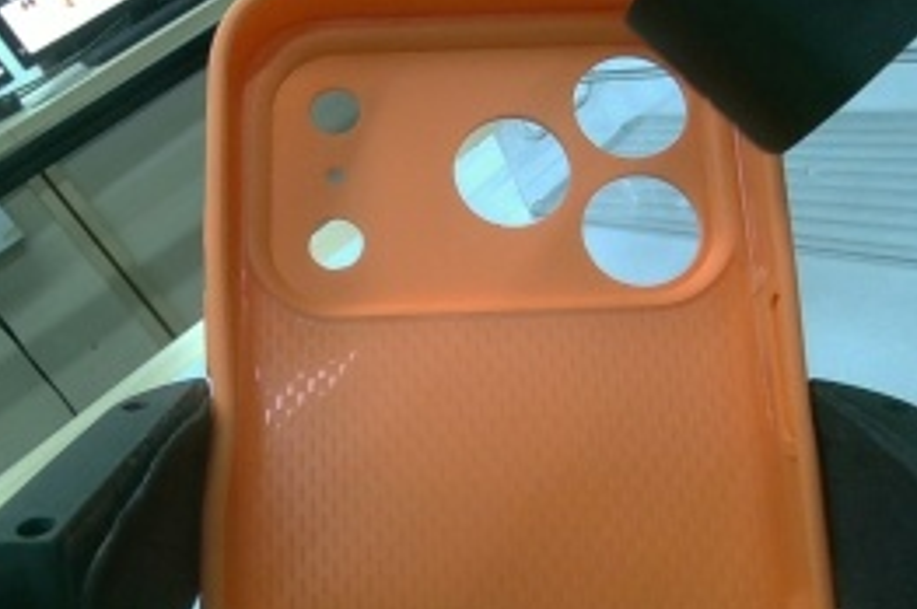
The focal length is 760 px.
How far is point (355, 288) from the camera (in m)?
0.098
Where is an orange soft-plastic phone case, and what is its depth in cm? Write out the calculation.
Location: (519, 596)
Opposite edges: (215, 381), (803, 376)
Span in pixels = √((803 - 215)² + (381 - 376)²) = 588 px
Physical span ≈ 6.9 cm
Depth = focal length × physical span / span in pixels = 760 × 6.9 / 588 = 8.9 cm
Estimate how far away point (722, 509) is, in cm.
9.1
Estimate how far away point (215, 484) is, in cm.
8.8
